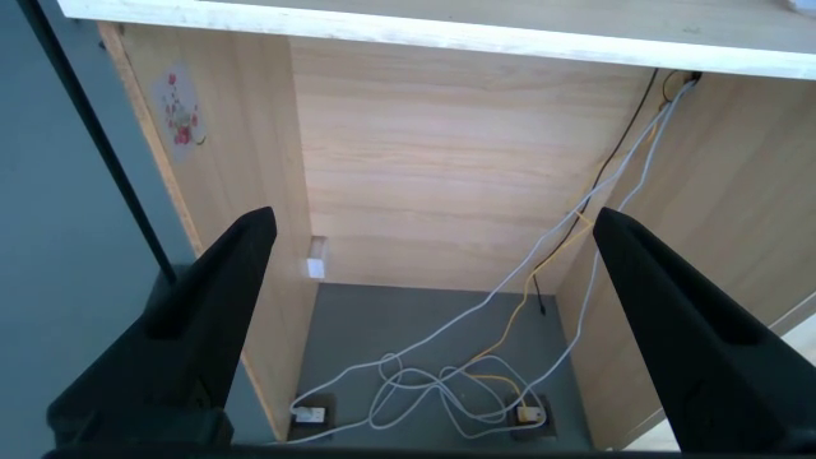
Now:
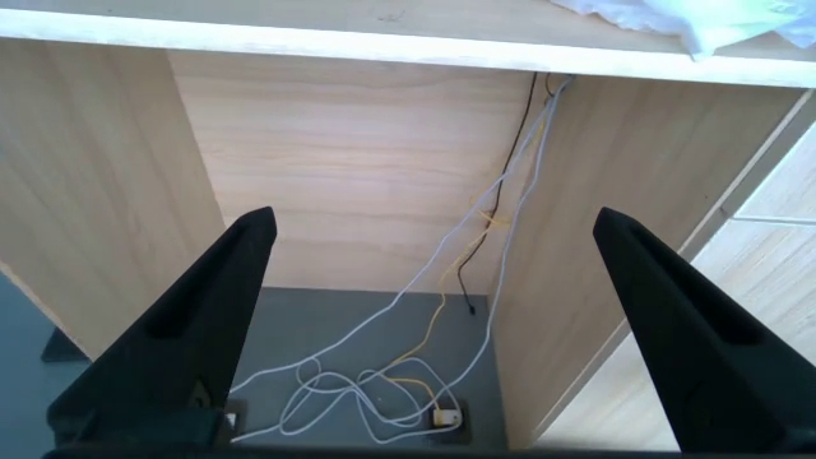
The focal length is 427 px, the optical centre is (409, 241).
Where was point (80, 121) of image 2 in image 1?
[248, 120]
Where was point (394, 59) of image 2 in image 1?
[730, 72]
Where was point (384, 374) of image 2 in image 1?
[465, 371]
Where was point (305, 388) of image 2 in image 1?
[389, 383]
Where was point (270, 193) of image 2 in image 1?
[365, 191]
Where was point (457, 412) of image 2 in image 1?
[540, 409]
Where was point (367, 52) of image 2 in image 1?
[705, 66]
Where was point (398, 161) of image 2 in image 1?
[497, 161]
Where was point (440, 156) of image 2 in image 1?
[539, 157]
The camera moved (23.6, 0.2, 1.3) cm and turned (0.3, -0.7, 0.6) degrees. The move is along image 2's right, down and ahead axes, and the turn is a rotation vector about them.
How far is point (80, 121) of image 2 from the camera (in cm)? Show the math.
In image 1: (248, 120)
Lens distortion: small
With the camera's turn undone = (248, 120) rotated by (-0.3, 0.7, -0.6) degrees = (253, 125)
Shift in x = 253 - 80 = 173 px
Pixels from centre = 253 - 409 = -156 px
Depth = (focal length * move right - pixels from centre * move ahead) / shift = (427 * 23.6 - (-156) * 1.3) / 173 = (10077.2 - (-202.8)) / 173 = 10280 / 173 = 59.4 cm
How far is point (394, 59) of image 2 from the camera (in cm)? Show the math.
In image 1: (730, 72)
Lens distortion: small
With the camera's turn undone = (730, 72) rotated by (-0.3, 0.7, -0.6) degrees = (736, 70)
Shift in x = 736 - 394 = 342 px
Pixels from centre = 736 - 409 = 327 px
Depth = (focal length * move right - pixels from centre * move ahead) / shift = (427 * 23.6 - 327 * 1.3) / 342 = (10077.2 - 425.1) / 342 = 9652.1 / 342 = 28.2 cm
